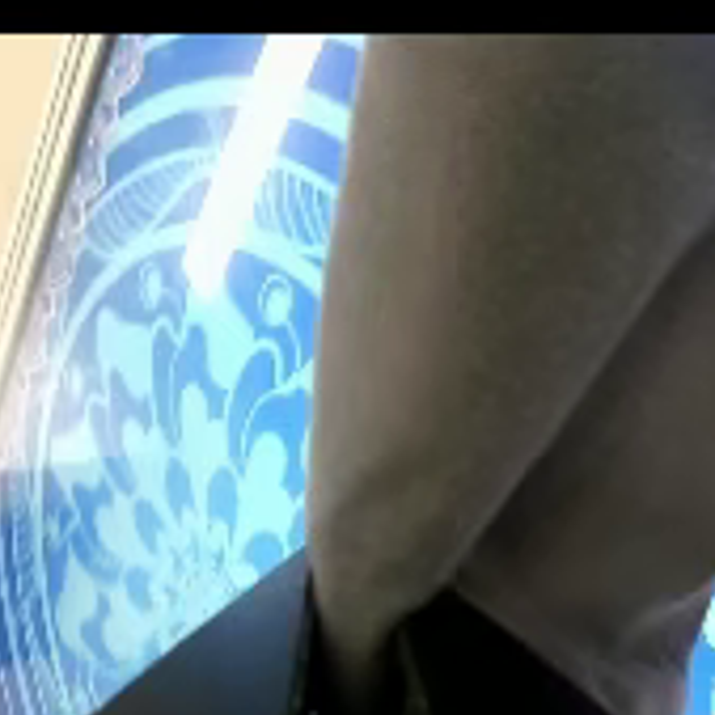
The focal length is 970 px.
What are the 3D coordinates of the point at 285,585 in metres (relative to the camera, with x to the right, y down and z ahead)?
(-0.011, 0.034, 0.144)

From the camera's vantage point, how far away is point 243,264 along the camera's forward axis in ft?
2.419

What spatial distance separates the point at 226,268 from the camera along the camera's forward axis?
2.463 feet

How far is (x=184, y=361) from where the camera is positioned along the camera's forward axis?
0.796m

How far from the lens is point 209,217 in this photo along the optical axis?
769mm

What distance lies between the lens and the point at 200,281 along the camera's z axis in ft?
2.553

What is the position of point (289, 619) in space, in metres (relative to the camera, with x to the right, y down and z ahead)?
(-0.009, 0.036, 0.130)

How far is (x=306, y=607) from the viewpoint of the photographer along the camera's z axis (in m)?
0.137

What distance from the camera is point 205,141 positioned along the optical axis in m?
0.777

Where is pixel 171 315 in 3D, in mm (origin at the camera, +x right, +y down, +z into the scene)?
(-155, -35, 809)

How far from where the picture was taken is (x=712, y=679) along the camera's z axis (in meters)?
0.475

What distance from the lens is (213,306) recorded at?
76.5cm
